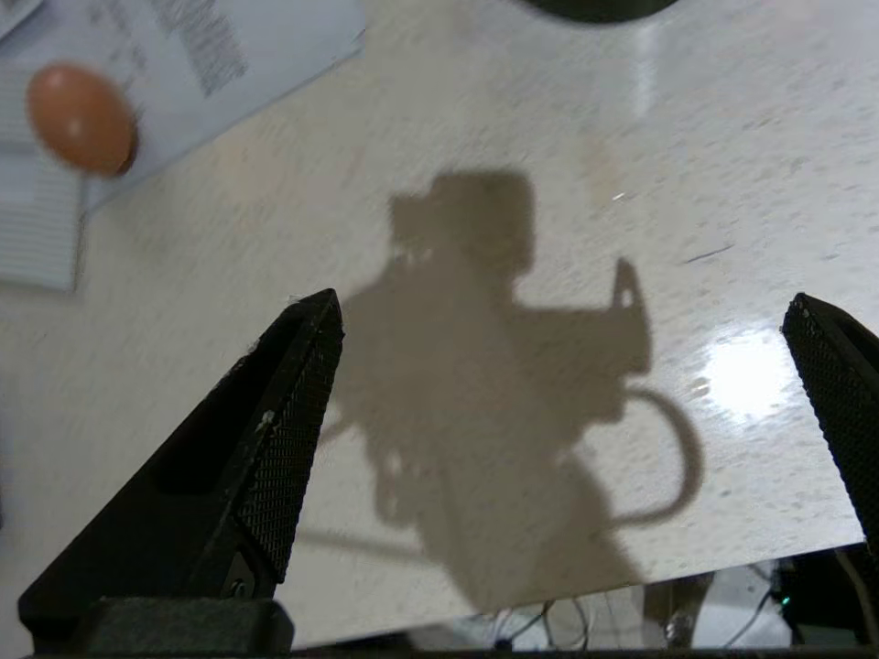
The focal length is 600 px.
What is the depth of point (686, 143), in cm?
28.9
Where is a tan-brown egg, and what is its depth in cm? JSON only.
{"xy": [80, 119], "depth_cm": 30.9}
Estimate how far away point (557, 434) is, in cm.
30.5
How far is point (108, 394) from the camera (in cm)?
35.1
